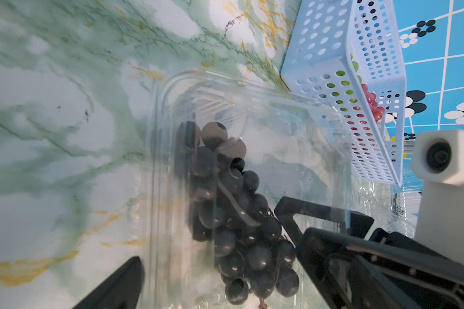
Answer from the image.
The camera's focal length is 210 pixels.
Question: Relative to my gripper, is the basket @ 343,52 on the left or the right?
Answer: Right.

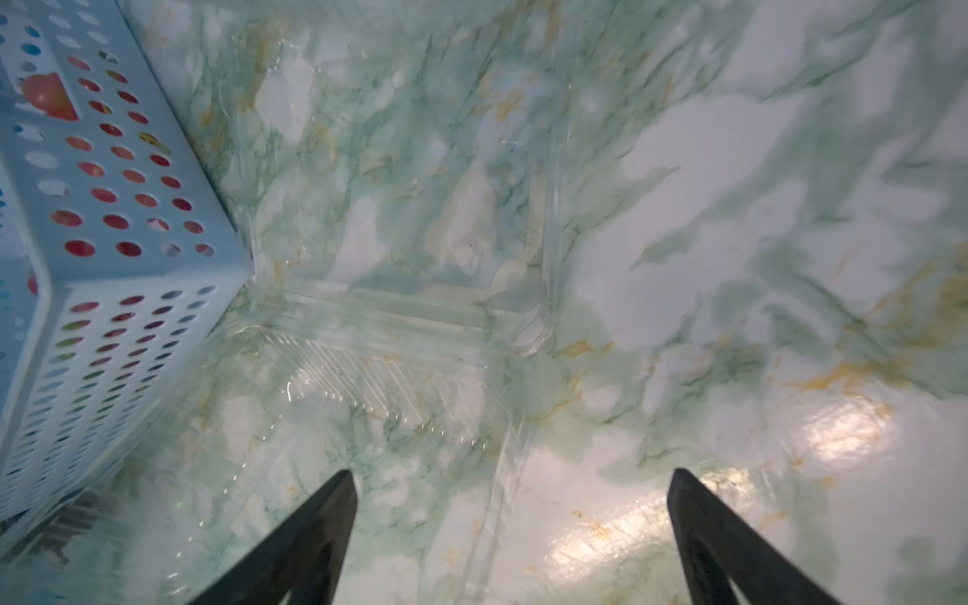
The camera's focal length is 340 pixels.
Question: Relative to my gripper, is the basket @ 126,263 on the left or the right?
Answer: Left.

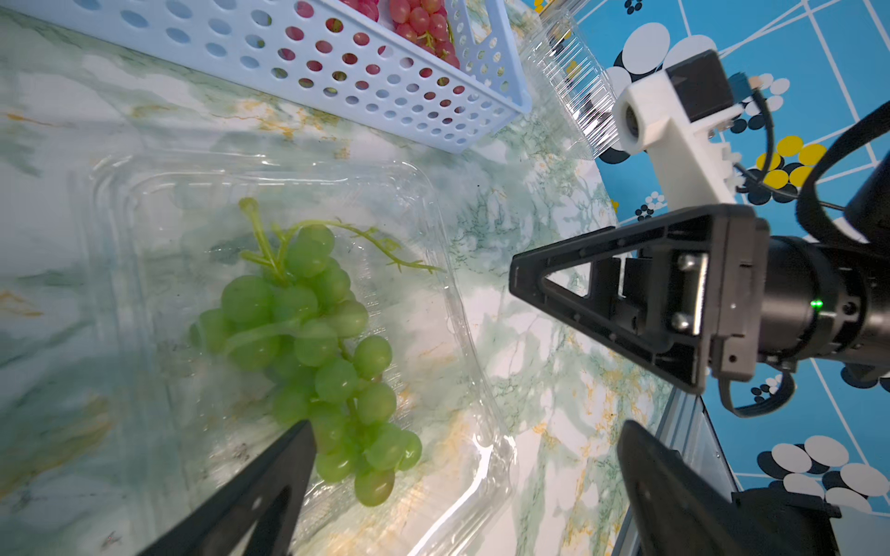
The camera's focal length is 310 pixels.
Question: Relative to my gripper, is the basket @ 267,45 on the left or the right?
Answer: Left.

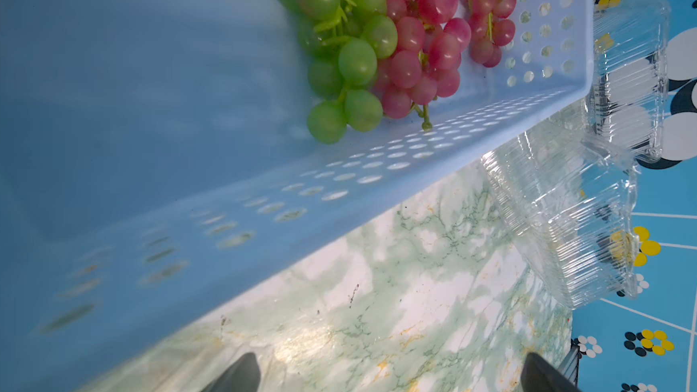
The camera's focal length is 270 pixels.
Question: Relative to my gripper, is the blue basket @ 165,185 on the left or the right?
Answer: Left.

